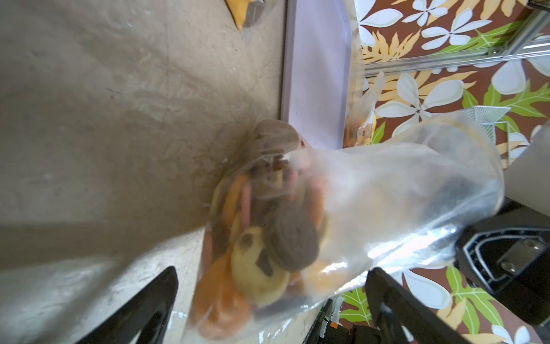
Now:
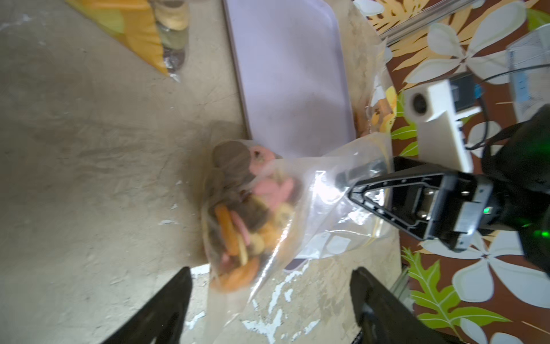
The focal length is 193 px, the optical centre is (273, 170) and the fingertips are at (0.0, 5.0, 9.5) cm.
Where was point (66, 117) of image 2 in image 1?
[131, 33]
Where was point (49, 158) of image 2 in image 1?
[98, 85]
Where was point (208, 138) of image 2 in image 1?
[255, 116]
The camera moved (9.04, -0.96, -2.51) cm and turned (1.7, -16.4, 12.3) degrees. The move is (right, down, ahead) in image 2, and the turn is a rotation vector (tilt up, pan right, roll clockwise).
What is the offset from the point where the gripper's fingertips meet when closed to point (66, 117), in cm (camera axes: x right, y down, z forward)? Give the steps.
In image 1: (131, 33)
Lens distortion: small
With the camera's turn undone = (131, 33) rotated by (-1.7, 16.4, -12.3) degrees = (185, 84)
Shift in x = 185 − 66 = 119 px
Pixels from centre = 185 − 273 = -88 px
Depth = (focal length × move right − pixels from centre × move ahead) / shift = (193 × 9.04 − (-88) × (-2.51)) / 119 = (1744.72 − 220.88) / 119 = 1523.84 / 119 = 12.8 cm
Right of the camera ≈ -13.8 cm
Down from the camera ≈ -3.3 cm
From the fingertips = (right, down, depth) − fingertips = (-13.8, -3.3, 12.8) − (0.0, 5.0, 9.5) = (-13.8, -8.3, 3.3) cm
Between the fingers? no
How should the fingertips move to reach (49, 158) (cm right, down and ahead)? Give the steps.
In image 1: (98, 85)
Lens distortion: small
With the camera's turn undone = (98, 85) rotated by (-1.7, 16.4, -12.3) degrees = (170, 133)
Shift in x = 170 − 49 = 121 px
Pixels from centre = 170 − 273 = -103 px
Depth = (focal length × move right − pixels from centre × move ahead) / shift = (193 × 9.04 − (-103) × (-2.51)) / 121 = (1744.72 − 258.53) / 121 = 1486.19 / 121 = 12.3 cm
Right of the camera = (x − centre x) × depth / focal length = (49 − 273) × 12.3 / 193 = -14.3 cm
Down from the camera = (y − centre y) × depth / focal length = (158 − 170) × 12.3 / 193 = -0.8 cm
From the fingertips = (right, down, depth) − fingertips = (-14.3, -0.8, 12.3) − (0.0, 5.0, 9.5) = (-14.3, -5.8, 2.8) cm
Between the fingers? no
